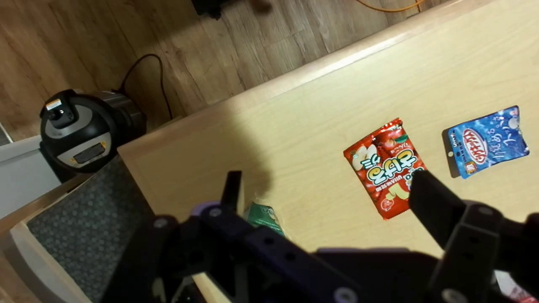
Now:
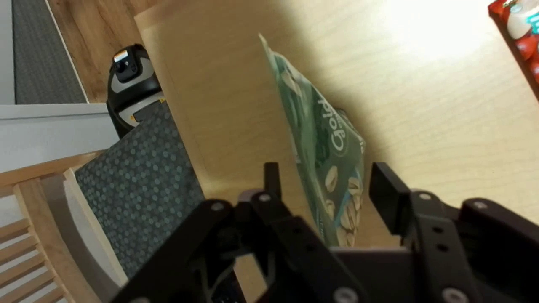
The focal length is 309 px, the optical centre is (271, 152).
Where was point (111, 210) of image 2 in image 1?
[74, 254]
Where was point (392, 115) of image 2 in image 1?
[299, 208]
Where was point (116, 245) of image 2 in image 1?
[82, 282]
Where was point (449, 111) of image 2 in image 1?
[328, 204]
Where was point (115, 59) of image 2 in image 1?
[47, 107]
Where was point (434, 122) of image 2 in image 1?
[321, 210]
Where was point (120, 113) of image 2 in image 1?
[59, 156]
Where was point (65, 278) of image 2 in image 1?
out of view
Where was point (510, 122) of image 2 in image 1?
[358, 209]
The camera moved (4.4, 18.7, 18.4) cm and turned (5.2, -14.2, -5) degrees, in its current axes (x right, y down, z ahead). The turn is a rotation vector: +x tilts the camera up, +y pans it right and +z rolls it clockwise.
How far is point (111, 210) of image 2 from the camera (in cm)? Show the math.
In image 1: (74, 254)
Lens distortion: small
With the camera's turn undone = (74, 254) rotated by (-5.2, 14.2, 5) degrees = (156, 259)
Parallax in y = 259 - 210 = 49 px
Pixels from centre = 259 - 152 = 107 px
Depth = (focal length · move down - pixels from centre · move ahead) / parallax = (309 · 18.7 - 107 · 18.4) / 49 = (5778.3 - 1968.8) / 49 = 3809.5 / 49 = 77.7 cm
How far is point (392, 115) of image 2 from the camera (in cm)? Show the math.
In image 1: (299, 208)
Lens distortion: small
With the camera's turn undone = (299, 208) rotated by (-5.2, 14.2, 5) degrees = (374, 247)
Parallax in y = 247 - 115 = 132 px
Pixels from centre = 247 - 152 = 95 px
Depth = (focal length · move down - pixels from centre · move ahead) / parallax = (309 · 18.7 - 95 · 18.4) / 132 = (5778.3 - 1748) / 132 = 4030.3 / 132 = 30.5 cm
